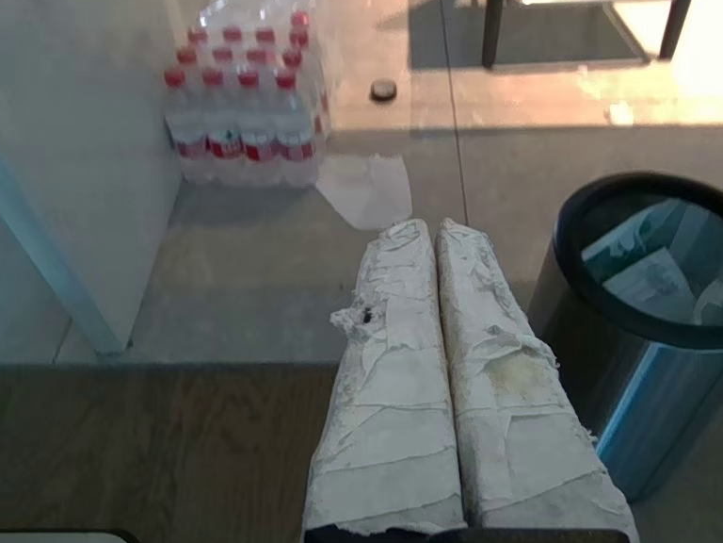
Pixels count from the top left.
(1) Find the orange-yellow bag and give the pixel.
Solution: This image doesn't seem to have an orange-yellow bag in it.
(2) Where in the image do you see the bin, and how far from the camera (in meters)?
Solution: column 668, row 329, 0.50 m
